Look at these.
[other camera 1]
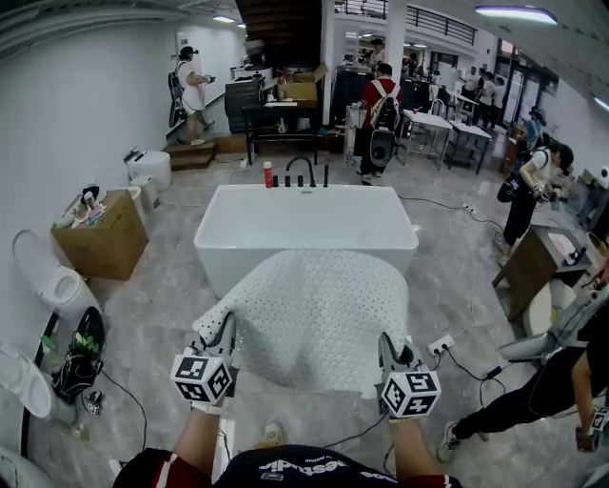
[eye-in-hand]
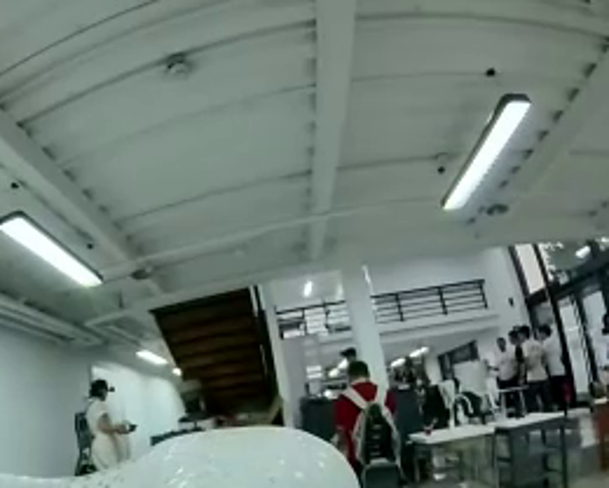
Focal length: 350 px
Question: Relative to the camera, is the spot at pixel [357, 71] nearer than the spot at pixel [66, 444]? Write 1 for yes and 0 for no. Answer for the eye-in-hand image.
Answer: 1

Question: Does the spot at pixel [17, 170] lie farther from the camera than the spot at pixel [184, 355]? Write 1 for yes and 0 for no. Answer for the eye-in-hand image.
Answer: 0

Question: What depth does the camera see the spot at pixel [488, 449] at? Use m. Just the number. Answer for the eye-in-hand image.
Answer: 3.08

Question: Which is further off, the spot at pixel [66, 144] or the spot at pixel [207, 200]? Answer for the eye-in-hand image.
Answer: spot at pixel [207, 200]

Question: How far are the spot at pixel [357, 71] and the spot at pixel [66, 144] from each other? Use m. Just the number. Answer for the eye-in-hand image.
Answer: 1.61

